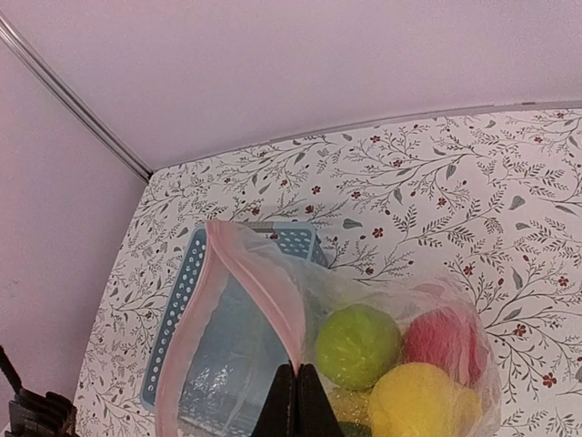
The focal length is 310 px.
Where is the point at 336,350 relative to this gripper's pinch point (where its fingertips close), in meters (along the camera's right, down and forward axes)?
(0.033, 0.049, 0.127)

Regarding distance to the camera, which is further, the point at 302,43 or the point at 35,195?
the point at 35,195

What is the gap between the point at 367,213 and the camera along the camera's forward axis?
1.532ft

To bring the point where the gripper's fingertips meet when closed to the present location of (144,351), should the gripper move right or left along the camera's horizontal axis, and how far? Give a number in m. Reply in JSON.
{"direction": "left", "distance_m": 0.275}

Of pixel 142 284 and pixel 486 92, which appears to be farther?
pixel 142 284

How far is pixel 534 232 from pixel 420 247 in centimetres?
17.0

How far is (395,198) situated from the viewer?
460mm

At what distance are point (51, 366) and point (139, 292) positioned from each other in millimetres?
304

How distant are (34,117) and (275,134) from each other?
586 millimetres

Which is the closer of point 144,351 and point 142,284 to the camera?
point 144,351

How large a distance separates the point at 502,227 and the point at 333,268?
252 millimetres

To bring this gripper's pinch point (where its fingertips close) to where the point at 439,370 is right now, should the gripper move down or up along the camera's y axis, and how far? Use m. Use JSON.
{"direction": "down", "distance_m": 0.054}

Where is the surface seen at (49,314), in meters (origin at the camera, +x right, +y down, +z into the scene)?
(-0.550, 0.222, 0.531)

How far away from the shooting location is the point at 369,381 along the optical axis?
0.678ft

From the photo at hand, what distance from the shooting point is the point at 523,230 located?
345mm

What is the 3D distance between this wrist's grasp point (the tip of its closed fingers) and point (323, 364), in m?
0.15

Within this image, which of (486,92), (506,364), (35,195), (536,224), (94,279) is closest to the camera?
(506,364)

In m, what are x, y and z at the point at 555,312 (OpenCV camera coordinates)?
(0.324, 0.118, 0.274)

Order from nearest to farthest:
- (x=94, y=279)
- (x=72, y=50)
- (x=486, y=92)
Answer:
(x=486, y=92)
(x=72, y=50)
(x=94, y=279)

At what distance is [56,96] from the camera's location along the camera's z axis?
22.75 inches

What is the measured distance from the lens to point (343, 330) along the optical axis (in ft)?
0.75

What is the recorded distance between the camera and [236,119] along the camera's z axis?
638 mm

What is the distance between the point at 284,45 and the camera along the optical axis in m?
0.48

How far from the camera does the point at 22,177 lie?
0.50 metres

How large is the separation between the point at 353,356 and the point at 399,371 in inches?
1.60

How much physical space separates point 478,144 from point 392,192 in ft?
0.58

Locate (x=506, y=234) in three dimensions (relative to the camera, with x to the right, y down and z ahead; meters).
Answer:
(0.292, 0.024, 0.355)
